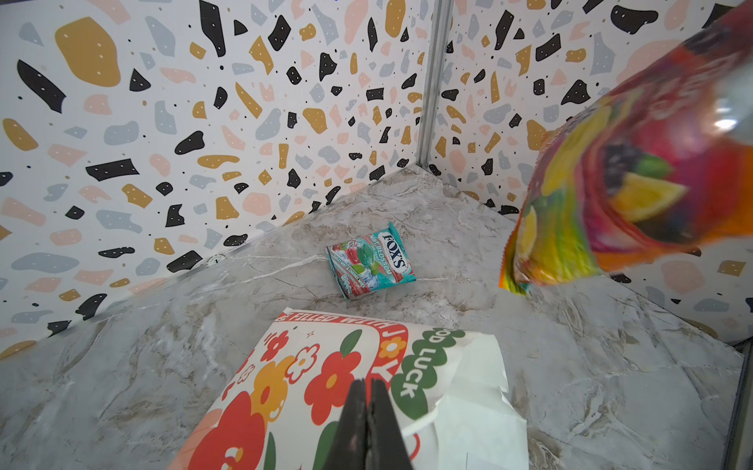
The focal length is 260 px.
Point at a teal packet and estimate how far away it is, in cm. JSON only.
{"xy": [370, 263], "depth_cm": 48.0}
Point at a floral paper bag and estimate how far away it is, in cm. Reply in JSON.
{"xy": [268, 426], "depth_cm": 17.4}
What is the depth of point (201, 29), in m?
0.372
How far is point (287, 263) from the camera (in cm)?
53.1
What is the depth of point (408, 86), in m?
0.655
